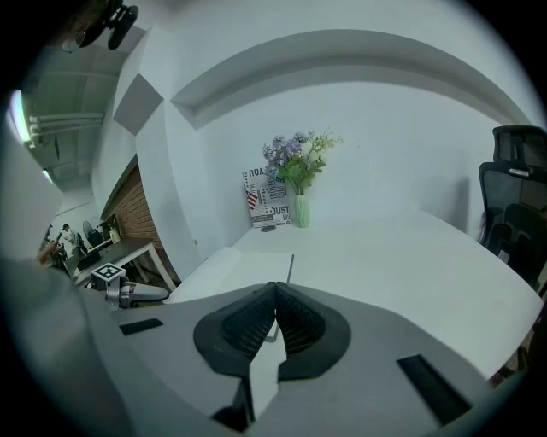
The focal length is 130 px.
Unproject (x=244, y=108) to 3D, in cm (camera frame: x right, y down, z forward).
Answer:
(-14.0, -49.8, 47.4)

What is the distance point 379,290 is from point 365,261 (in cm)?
8.4

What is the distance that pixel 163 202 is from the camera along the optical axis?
556mm

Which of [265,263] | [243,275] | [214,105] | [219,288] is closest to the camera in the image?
[219,288]

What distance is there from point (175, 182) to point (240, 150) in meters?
0.329

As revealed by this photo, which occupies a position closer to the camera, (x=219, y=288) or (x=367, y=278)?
(x=367, y=278)

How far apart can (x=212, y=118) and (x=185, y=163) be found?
0.272m

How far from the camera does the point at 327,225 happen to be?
1.516 ft

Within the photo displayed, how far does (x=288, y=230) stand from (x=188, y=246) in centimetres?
52.6

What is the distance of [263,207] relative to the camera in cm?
55.0

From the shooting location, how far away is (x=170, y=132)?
434 millimetres

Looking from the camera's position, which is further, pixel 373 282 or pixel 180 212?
pixel 180 212

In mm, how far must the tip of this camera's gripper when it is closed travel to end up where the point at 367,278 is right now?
217

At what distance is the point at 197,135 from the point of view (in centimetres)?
56.9

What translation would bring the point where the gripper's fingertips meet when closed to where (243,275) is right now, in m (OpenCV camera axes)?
(-0.066, 0.077, 0.170)

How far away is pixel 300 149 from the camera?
34.1 centimetres

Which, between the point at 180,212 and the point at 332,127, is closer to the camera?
the point at 332,127

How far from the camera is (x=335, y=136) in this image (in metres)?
0.425

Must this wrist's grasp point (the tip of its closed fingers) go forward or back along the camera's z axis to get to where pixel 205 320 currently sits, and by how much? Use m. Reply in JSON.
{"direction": "back", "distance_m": 0.053}

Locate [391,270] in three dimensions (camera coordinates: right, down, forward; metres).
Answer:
(0.233, 0.106, 0.197)

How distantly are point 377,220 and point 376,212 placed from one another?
0.257 feet

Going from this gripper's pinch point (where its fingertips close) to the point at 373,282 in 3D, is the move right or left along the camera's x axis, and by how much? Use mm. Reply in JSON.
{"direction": "right", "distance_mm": 188}

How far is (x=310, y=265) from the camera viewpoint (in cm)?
28.2

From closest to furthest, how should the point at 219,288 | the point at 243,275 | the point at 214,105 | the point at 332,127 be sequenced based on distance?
the point at 219,288, the point at 243,275, the point at 332,127, the point at 214,105

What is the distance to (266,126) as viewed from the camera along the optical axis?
18.95 inches

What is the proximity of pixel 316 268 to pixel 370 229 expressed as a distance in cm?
25.8

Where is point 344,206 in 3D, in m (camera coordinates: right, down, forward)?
(0.293, -0.048, 0.503)
